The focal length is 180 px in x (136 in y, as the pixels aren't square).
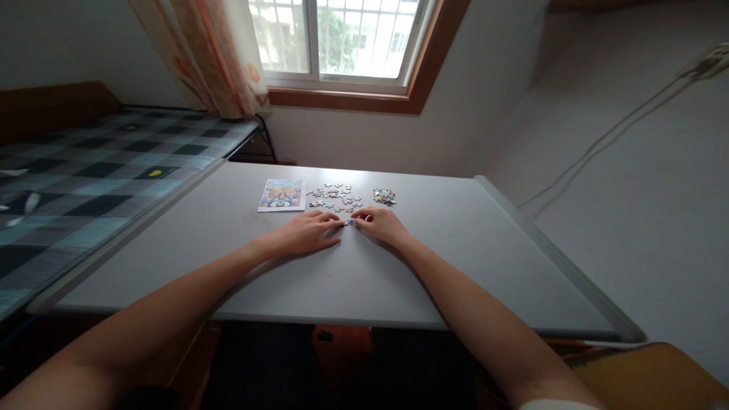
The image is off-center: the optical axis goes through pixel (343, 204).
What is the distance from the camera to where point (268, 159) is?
3.905ft

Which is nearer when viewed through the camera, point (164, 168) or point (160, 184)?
point (160, 184)

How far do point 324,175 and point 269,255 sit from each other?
1.137 ft

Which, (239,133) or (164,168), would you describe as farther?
(239,133)

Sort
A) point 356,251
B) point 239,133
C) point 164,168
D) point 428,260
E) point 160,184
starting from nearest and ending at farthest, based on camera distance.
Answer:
point 428,260 < point 356,251 < point 160,184 < point 164,168 < point 239,133

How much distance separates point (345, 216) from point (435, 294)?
0.24 m

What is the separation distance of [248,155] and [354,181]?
78.2cm

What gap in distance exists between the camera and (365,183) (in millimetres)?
515

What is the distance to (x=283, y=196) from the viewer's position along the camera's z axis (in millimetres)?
453

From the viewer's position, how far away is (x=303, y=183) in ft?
1.64

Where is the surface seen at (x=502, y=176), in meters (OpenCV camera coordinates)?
(1.063, -0.251, 1.201)

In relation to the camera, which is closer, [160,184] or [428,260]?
[428,260]

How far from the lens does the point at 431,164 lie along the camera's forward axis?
1.21 metres

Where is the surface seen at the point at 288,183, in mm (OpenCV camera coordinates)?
(-150, -77, 492)

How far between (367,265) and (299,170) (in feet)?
1.35

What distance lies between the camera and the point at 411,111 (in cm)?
106.7

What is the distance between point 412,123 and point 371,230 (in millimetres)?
1112

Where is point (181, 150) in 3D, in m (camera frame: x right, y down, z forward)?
(-0.696, -0.311, 0.776)

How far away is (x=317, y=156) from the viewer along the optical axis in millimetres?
1369

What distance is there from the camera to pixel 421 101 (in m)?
1.00

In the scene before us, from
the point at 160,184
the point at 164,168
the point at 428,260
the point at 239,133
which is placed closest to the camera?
the point at 428,260

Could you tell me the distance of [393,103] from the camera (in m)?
1.06

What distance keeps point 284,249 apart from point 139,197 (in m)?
0.56
